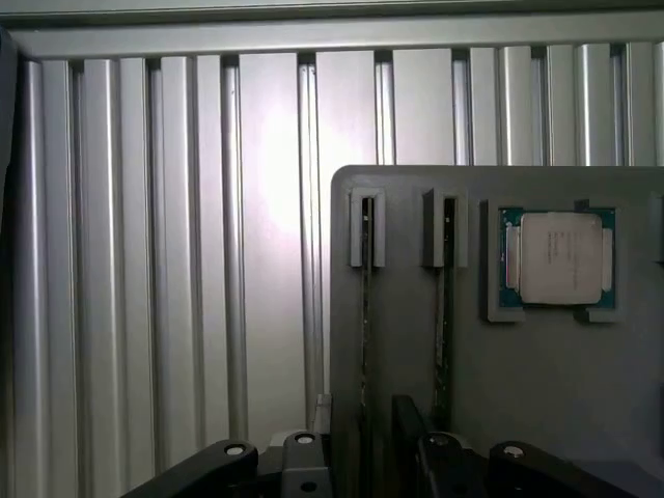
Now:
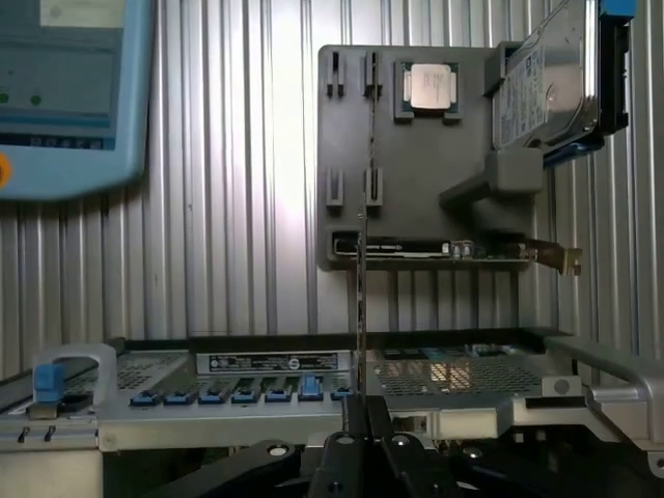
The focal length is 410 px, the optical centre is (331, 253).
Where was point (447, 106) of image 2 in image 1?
[595, 299]
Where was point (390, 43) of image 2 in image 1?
[472, 156]
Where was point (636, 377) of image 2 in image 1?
out of view
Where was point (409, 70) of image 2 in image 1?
[516, 224]
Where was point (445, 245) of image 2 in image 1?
out of view
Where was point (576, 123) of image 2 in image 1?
out of view
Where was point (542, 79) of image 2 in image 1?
out of view
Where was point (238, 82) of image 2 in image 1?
[180, 235]
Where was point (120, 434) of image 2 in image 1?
out of view
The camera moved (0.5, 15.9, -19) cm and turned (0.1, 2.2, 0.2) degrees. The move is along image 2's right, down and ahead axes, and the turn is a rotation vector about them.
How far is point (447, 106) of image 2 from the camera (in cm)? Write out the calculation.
In image 1: (595, 299)
Lens distortion: small
Corrected for the turn = (595, 299) rotated by (-0.1, -2.2, -0.2) degrees = (573, 298)
Shift in y = 298 − 106 = 192 px
Pixels from centre = 298 − 253 = 45 px
Depth = (focal length × move down − pixels from centre × move ahead) / shift = (410 × 15.9 − 45 × (-19)) / 192 = (6519 − (-855)) / 192 = 7374 / 192 = 38.4 cm
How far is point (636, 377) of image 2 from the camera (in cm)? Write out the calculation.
In image 1: out of view, so can't triangulate
Depth ≈ 24.0 cm
